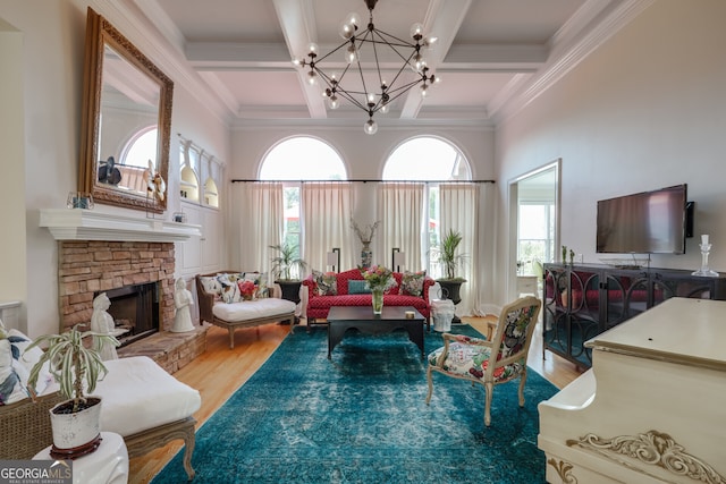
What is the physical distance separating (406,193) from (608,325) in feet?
12.5

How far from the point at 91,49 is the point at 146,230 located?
1.53m

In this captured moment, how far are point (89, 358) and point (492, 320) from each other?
5531 millimetres

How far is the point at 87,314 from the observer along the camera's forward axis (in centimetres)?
265

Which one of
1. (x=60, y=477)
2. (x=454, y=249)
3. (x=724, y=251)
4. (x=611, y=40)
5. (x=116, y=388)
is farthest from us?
(x=454, y=249)

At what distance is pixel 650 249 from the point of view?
2562mm

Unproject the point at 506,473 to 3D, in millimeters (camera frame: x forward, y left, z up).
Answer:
(1869, -830, -1339)

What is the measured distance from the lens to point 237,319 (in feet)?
13.7

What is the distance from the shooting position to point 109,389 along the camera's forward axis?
1.82 meters

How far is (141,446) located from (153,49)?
3.84 m

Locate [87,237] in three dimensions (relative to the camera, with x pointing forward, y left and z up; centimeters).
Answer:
(246, 210, 3)

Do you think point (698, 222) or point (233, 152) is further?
point (233, 152)

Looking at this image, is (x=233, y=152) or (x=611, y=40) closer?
(x=611, y=40)

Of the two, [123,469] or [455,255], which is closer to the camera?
[123,469]

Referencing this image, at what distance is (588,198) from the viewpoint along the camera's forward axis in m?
3.56

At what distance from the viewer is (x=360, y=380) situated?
3.15 meters

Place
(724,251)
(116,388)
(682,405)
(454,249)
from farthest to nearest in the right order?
(454,249)
(724,251)
(116,388)
(682,405)

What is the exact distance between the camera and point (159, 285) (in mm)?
3727

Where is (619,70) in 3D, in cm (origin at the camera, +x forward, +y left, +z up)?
(309, -246, 164)

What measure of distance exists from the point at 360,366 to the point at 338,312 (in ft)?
2.54

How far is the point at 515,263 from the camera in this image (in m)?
5.47

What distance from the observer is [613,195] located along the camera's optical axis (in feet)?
10.4

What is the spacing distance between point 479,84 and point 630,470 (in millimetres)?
5081
